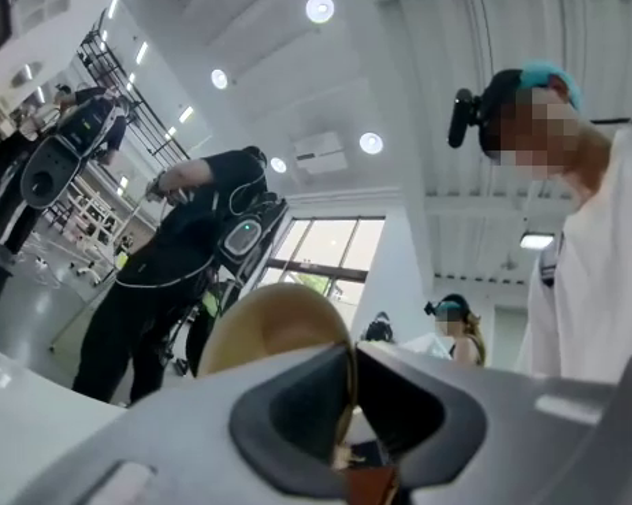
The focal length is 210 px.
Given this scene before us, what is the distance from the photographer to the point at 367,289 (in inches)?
157.34

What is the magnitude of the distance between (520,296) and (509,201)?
2063 mm

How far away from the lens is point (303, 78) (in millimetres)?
3970

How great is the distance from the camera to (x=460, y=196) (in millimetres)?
1884

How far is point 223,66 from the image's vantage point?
422.7 centimetres

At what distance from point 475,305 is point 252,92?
7167 millimetres

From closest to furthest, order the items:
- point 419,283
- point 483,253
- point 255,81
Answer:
point 483,253 < point 419,283 < point 255,81

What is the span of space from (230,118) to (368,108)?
4.385 m

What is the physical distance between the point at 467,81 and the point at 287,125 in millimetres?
5151

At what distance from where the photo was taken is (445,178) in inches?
71.93

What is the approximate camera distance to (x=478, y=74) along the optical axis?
0.934 metres

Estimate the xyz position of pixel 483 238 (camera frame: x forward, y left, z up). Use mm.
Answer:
(2194, -2192, 160)

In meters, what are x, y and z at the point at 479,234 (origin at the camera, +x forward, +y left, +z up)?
(2.178, -2.103, 0.213)

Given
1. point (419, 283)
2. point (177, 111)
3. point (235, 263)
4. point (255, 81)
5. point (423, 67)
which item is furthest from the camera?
point (177, 111)

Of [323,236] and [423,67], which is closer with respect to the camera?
[423,67]

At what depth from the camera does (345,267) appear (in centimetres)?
498.2

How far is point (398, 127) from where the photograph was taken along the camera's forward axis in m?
1.394

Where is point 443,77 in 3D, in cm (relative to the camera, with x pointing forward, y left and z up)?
(109.1, -94.8, 136.0)

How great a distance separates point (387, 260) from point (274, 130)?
490.6cm

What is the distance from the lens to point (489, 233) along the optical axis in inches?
82.02

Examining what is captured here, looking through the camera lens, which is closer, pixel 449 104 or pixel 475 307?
pixel 449 104

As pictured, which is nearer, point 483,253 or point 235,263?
point 235,263

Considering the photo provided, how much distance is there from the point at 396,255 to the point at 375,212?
1.784 metres
